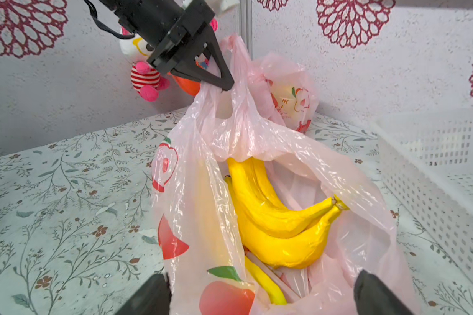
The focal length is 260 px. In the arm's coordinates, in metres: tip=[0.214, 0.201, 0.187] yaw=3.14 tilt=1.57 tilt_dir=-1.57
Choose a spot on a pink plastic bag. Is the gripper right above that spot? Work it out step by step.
Pink plastic bag: at (201, 196)
Spot straight below the gripper: below the image
Gap right in the image ~ -0.070 m
Gap up in the image ~ 0.161 m
Image right, in the arm's axes = (cos(yaw), sin(yaw)) = (cos(3.14), sin(3.14)) = (-1.000, 0.002)
Image up, in the arm's axes = (-sin(yaw), cos(yaw)) = (-0.002, -1.000)
Move = gap right * image right + gap up * image up = -0.070 * (-1.000, 0.002) + 0.161 * (-0.002, -1.000) = (0.070, -0.161) m
Target = tip + move = (0.214, 0.201) + (0.070, -0.161) = (0.284, 0.040) m
Distance to move = sqrt(0.070**2 + (-0.161)**2) = 0.176 m
Lined up (within 0.02 m)? 0.176 >= 0.02, so no
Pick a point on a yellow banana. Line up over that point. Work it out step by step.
Yellow banana: at (277, 220)
Spot straight below the gripper: below the image
Gap right in the image ~ 0.011 m
Gap up in the image ~ 0.158 m
Image right, in the arm's axes = (cos(yaw), sin(yaw)) = (cos(3.14), sin(3.14)) = (-1.000, 0.002)
Image up, in the arm's axes = (-sin(yaw), cos(yaw)) = (-0.002, -1.000)
Move = gap right * image right + gap up * image up = 0.011 * (-1.000, 0.002) + 0.158 * (-0.002, -1.000) = (-0.011, -0.158) m
Target = tip + move = (0.214, 0.201) + (-0.011, -0.158) = (0.203, 0.043) m
Distance to move = sqrt((-0.011)**2 + (-0.158)**2) = 0.158 m
Already lined up (within 0.02 m)? 0.158 >= 0.02, so no
